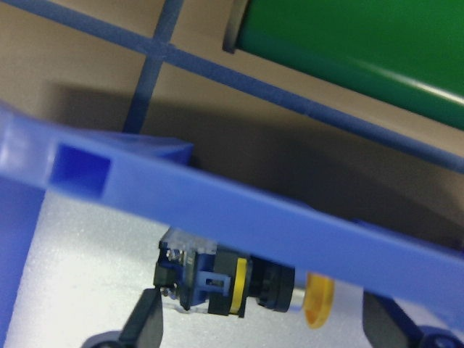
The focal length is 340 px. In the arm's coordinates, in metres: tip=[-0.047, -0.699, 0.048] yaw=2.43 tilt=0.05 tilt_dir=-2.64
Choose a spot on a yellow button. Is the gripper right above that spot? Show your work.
Yellow button: at (232, 279)
Spot straight below the gripper: (260, 295)
Error right in the picture ≈ -0.013 m
Error up in the picture ≈ 0.014 m
Picture right, in the arm's axes = (cos(yaw), sin(yaw)) = (cos(2.43), sin(2.43)) = (-0.757, 0.653)
Picture up, in the arm's axes = (-sin(yaw), cos(yaw)) = (-0.653, -0.757)
Move = error right × picture right + error up × picture up = -0.013 × (-0.757, 0.653) + 0.014 × (-0.653, -0.757) = (0.001, -0.019) m
Goal = tip + move = (-0.047, -0.699) + (0.001, -0.019) = (-0.046, -0.718) m
Length of the move = √(0.001² + (-0.019)²) = 0.019 m
Lined up (within 0.02 m)? 0.019 < 0.02, so yes
